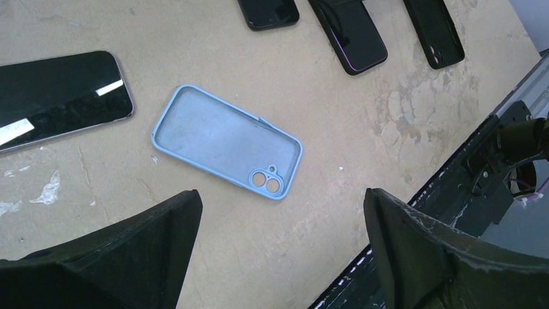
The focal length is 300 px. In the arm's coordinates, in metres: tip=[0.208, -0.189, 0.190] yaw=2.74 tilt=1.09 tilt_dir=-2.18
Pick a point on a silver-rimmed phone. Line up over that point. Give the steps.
Silver-rimmed phone: pixel (59, 97)
Where the gripper would land: (227, 203)
Error right in the image ~ -0.154 m
Error up in the image ~ 0.090 m
Image right, in the arm's axes = (cos(yaw), sin(yaw)) = (cos(2.74), sin(2.74)) = (-0.920, 0.391)
Image up, in the arm's axes = (-sin(yaw), cos(yaw)) = (-0.391, -0.920)
Move = error right * image right + error up * image up = -0.154 * (-0.920, 0.391) + 0.090 * (-0.391, -0.920) = (0.106, -0.143) m
New position = tip + move = (0.208, -0.189) + (0.106, -0.143) = (0.314, -0.332) m
Distance to move = sqrt(0.106**2 + (-0.143)**2) = 0.178 m
Already lined up (within 0.02 m)? 0.178 >= 0.02, so no
